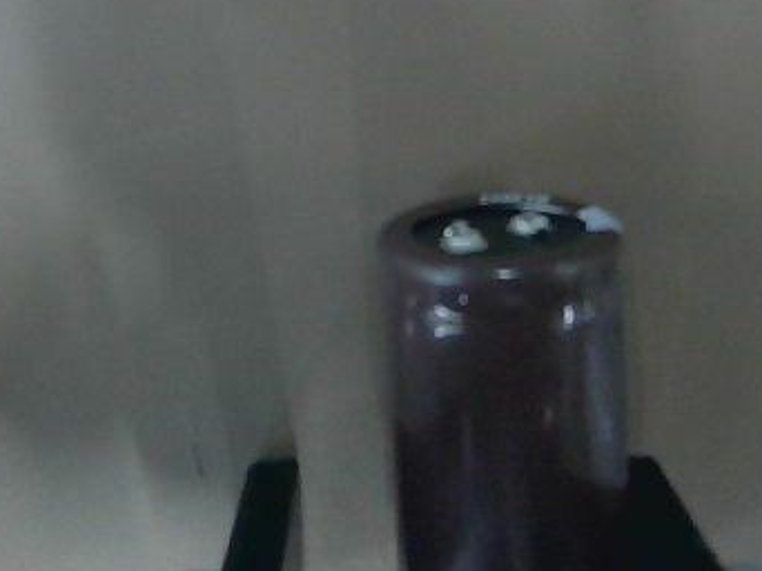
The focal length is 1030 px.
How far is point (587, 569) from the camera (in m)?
0.128
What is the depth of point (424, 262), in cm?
12.3
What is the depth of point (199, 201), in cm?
14.2
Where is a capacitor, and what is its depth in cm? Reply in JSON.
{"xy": [500, 279], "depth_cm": 11.9}
